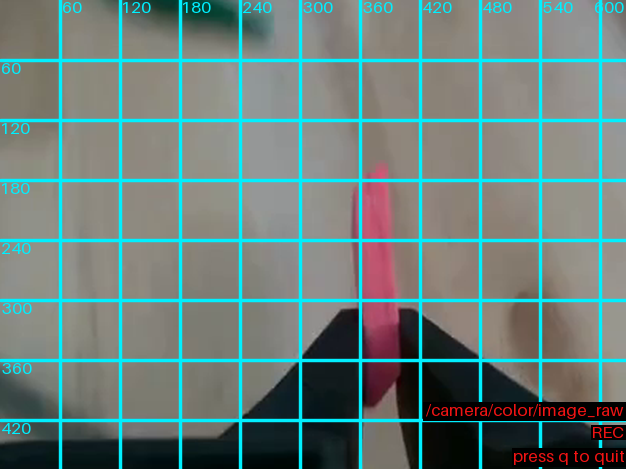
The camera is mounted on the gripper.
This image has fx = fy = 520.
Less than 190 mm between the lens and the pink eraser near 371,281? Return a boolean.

true

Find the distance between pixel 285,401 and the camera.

66 mm

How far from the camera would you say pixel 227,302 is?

129 mm

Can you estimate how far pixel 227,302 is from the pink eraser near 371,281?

43 mm

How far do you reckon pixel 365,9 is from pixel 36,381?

142 mm

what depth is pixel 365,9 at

167 mm

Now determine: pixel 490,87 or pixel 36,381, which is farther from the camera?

pixel 490,87

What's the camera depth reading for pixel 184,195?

142 mm

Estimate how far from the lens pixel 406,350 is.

88 mm

